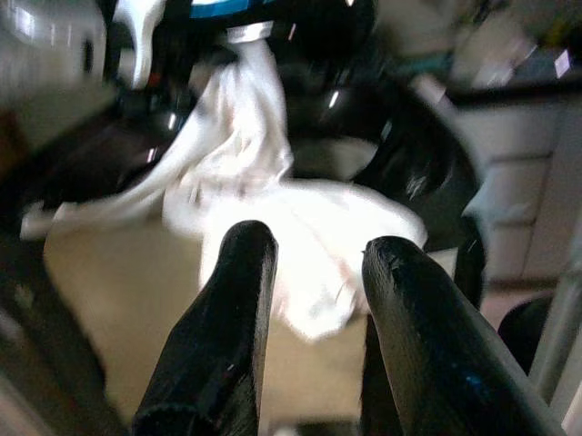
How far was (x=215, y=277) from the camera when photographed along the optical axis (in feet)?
0.239

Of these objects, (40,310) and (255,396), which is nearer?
(255,396)

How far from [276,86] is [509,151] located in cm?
72.3

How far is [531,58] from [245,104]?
842 mm

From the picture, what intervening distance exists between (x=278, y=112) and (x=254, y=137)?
1.58 inches

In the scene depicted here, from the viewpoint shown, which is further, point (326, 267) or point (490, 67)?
point (490, 67)

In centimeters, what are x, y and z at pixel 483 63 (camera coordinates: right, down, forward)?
(46.8, -37.1, 89.1)

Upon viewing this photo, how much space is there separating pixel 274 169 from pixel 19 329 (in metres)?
0.374

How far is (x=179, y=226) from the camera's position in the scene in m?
0.352

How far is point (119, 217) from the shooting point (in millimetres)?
381

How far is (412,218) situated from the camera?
1.107 feet

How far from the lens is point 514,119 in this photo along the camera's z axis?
2.775ft

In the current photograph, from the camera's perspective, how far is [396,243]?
89 millimetres

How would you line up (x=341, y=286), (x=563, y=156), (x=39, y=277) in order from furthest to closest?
1. (x=563, y=156)
2. (x=39, y=277)
3. (x=341, y=286)

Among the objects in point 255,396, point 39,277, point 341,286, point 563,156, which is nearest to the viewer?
point 255,396

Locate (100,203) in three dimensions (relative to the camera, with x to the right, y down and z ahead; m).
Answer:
(-0.209, -0.011, 0.395)

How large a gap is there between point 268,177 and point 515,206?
0.862 meters

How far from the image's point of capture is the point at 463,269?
0.365m

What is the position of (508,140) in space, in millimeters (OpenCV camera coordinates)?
(515, -176, 865)

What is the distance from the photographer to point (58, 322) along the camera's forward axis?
1.426ft

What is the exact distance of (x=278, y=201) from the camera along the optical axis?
1.092ft

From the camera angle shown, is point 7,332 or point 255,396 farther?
point 7,332

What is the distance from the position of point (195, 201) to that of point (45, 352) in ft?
1.019
